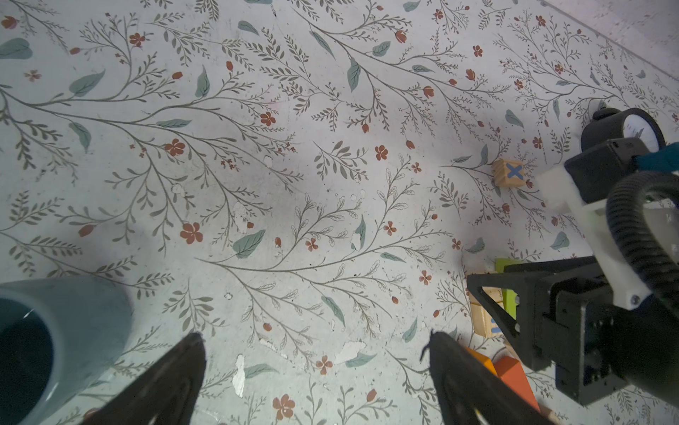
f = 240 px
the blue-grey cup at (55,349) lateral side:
left
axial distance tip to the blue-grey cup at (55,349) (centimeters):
2
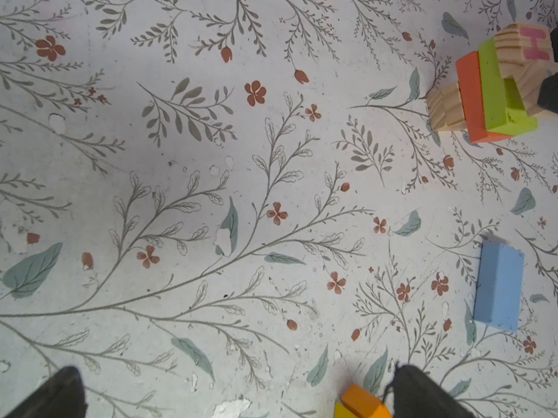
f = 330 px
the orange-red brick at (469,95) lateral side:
right
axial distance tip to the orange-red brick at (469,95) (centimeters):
18
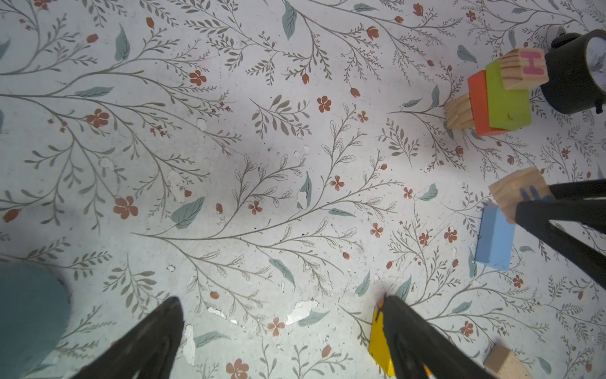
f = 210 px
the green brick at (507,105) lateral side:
right
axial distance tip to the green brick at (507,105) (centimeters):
14
